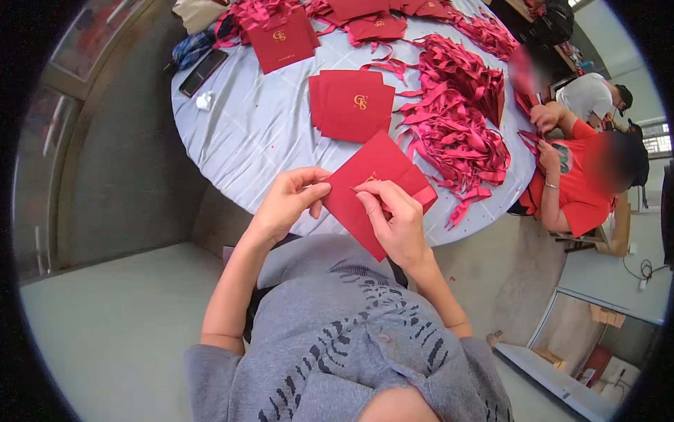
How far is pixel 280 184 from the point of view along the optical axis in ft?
0.848

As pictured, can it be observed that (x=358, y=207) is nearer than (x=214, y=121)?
Yes

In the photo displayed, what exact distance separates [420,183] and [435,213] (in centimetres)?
21.4

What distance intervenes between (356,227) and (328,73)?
13.29 inches

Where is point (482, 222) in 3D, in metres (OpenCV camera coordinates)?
(0.385, 0.030, 0.488)

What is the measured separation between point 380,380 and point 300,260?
0.246m

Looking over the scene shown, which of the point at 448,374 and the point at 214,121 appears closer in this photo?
the point at 448,374

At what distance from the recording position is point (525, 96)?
45.0 cm

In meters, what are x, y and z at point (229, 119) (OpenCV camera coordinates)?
(-0.266, -0.224, 0.455)

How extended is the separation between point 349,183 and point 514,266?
173.9cm

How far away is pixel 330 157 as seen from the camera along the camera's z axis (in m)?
0.462

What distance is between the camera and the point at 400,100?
466mm

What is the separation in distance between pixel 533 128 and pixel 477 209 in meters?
0.425

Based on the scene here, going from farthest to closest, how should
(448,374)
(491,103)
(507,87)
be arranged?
(507,87), (491,103), (448,374)

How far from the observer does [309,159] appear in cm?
45.3

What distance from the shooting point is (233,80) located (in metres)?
0.453

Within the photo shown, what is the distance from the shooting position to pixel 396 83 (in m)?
0.476

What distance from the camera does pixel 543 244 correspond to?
131.7cm

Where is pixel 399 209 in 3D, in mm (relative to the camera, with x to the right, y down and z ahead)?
(69, -2, 232)

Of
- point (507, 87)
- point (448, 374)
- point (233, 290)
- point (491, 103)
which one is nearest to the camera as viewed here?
point (448, 374)

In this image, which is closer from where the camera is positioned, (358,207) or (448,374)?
(448,374)

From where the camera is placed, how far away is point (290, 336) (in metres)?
0.174

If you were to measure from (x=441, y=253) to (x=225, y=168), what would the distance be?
143.8cm
